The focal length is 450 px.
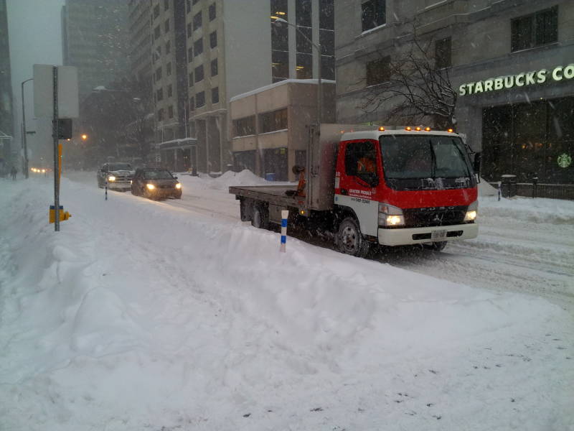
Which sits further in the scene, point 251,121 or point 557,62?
point 251,121

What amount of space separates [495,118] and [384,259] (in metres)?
17.4

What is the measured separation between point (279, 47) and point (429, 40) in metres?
30.0

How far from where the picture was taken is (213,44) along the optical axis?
172ft

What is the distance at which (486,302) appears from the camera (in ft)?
18.3

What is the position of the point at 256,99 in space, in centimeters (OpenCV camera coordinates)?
(-295, -1120, 4369)

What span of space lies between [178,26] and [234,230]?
66.5m

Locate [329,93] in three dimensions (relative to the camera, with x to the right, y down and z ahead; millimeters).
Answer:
(4006, -11478, 42406)

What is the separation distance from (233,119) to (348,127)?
133 feet

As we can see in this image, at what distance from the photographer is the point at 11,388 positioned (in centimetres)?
380

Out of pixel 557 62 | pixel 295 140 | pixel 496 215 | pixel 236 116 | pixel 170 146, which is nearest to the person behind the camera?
pixel 496 215

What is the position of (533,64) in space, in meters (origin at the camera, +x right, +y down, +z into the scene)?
(11.05, -6.77, 20.27)

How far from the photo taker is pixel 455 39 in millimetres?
23719

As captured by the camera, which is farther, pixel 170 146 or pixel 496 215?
pixel 170 146

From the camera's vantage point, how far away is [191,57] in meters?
58.7

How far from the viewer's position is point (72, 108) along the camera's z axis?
413 inches

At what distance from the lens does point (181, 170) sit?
67375mm

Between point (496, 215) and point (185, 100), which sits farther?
point (185, 100)

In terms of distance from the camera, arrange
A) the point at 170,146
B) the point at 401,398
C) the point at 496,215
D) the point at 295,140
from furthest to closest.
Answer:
the point at 170,146 > the point at 295,140 > the point at 496,215 > the point at 401,398

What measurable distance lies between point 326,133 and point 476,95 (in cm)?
1657

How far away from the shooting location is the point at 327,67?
55688 millimetres

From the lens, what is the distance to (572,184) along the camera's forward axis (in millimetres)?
19891

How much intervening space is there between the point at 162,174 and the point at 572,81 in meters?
19.1
